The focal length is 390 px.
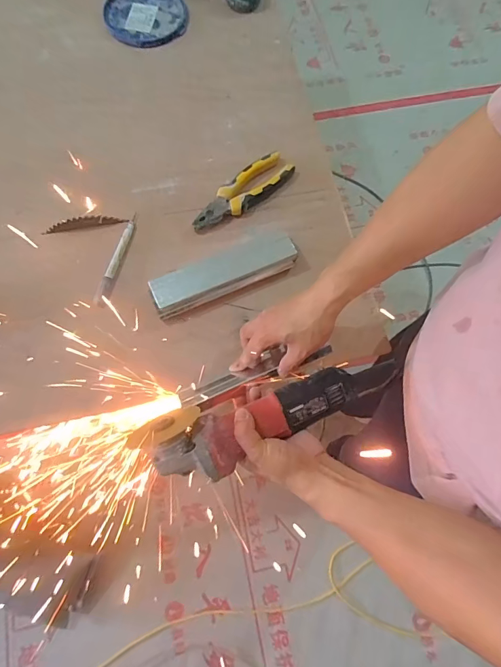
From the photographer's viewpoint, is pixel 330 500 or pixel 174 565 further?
pixel 174 565

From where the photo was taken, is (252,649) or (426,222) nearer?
(426,222)

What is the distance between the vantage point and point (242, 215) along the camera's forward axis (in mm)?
614

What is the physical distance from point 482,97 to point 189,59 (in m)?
1.583

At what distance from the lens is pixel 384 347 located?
57.9 centimetres

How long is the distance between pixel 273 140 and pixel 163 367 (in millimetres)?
437

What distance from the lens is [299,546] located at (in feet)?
3.894

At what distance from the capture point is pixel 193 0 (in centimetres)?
74.5

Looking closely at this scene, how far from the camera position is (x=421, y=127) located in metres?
1.619

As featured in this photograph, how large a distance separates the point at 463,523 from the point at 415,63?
2.025 m

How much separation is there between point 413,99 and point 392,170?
13.98 inches

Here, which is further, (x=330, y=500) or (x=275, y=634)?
(x=275, y=634)

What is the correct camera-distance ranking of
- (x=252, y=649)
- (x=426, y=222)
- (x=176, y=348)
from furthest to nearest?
(x=252, y=649), (x=176, y=348), (x=426, y=222)

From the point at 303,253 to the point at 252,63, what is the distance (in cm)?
40.3

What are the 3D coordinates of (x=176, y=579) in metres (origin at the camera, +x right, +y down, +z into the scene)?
(-0.217, 0.726, 1.141)

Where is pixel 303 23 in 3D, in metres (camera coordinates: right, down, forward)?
(0.235, -1.388, 1.734)

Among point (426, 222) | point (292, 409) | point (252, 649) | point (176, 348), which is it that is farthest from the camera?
point (252, 649)

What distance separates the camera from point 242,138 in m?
0.676

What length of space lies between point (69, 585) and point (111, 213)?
1.029 m

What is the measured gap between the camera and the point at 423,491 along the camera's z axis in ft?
1.441

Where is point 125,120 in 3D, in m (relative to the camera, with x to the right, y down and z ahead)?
(-0.212, -0.362, 0.660)

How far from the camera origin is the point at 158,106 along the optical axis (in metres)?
0.675

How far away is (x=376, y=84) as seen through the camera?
1.682 meters
